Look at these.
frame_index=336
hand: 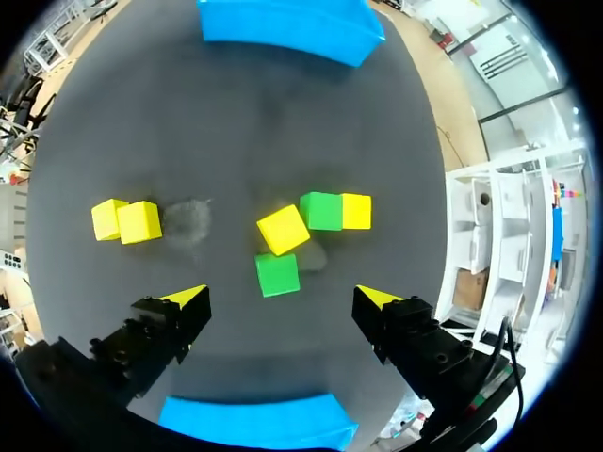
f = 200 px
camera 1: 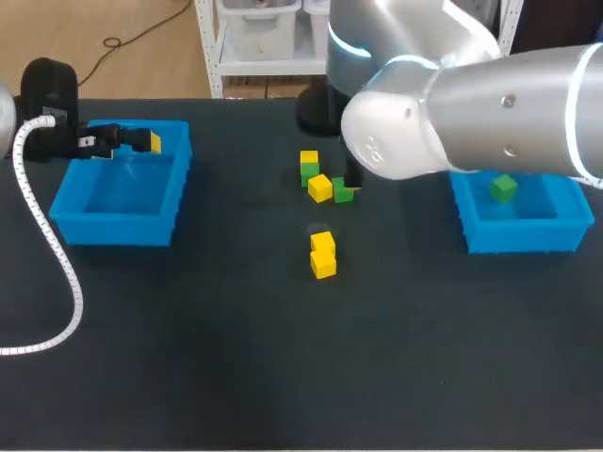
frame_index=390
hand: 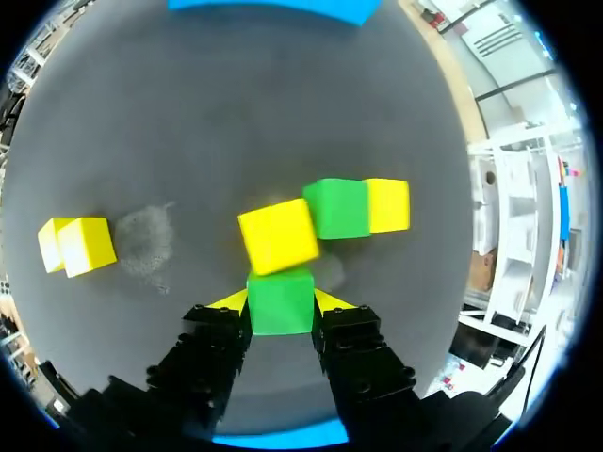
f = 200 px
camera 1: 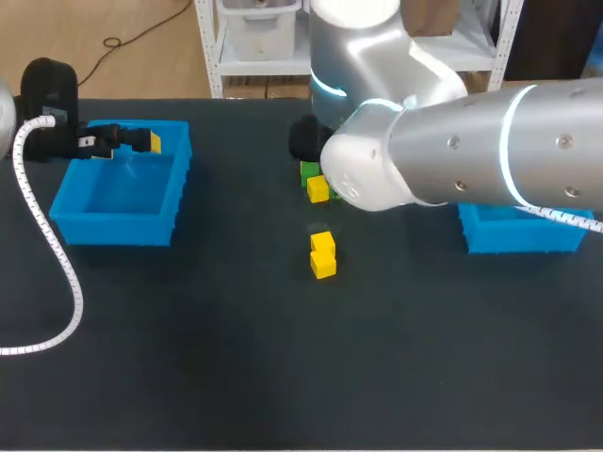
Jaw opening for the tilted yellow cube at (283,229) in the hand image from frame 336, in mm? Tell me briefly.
About 32 mm across.
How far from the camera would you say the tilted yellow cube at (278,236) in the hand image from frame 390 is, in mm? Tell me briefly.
About 88 mm from the camera.
